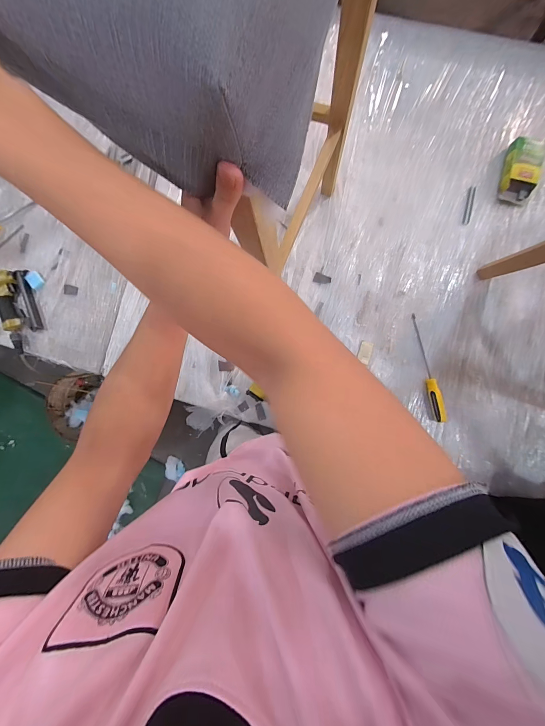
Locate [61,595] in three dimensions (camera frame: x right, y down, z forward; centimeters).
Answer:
(-14.2, 15.7, 20.1)

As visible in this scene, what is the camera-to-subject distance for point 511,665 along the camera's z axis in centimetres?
10.6

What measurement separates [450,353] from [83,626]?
0.865m

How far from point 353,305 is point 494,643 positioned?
0.759 meters

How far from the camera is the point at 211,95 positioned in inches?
6.59

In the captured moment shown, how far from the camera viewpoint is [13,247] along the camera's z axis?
2.917ft

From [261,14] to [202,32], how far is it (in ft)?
0.128

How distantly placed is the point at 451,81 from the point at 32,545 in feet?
4.160

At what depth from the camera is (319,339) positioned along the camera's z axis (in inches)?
7.81

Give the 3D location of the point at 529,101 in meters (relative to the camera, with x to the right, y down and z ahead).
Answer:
(0.684, -0.696, 0.794)

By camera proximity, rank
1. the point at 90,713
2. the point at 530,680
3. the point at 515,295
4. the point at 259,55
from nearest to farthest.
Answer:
the point at 530,680 < the point at 90,713 < the point at 259,55 < the point at 515,295

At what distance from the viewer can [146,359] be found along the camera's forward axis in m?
0.316

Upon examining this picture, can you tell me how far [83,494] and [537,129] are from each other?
1.267 m

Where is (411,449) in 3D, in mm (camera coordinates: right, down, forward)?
(80, 50, 171)

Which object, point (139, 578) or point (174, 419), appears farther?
point (174, 419)

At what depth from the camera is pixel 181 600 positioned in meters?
0.183

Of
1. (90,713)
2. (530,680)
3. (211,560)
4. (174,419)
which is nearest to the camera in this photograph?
(530,680)

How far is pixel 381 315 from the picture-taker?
0.806m

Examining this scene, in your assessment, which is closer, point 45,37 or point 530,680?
point 530,680

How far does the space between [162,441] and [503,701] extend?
4.832 feet

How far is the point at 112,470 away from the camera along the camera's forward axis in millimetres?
294

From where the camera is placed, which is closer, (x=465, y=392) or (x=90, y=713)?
(x=90, y=713)

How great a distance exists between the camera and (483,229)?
2.618 ft
